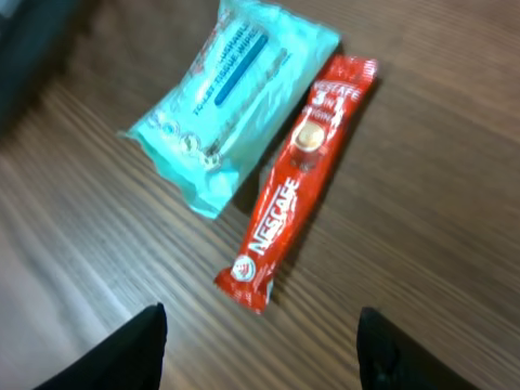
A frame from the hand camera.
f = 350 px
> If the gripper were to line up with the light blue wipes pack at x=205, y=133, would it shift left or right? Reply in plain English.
With respect to the fingers, the light blue wipes pack at x=205, y=133 is located on the left.
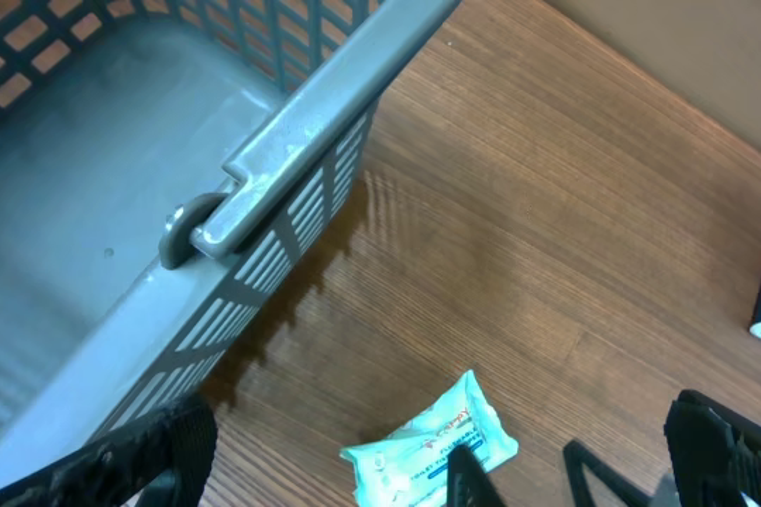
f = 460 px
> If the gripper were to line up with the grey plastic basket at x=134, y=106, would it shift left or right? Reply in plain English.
With respect to the fingers, the grey plastic basket at x=134, y=106 is located on the left.
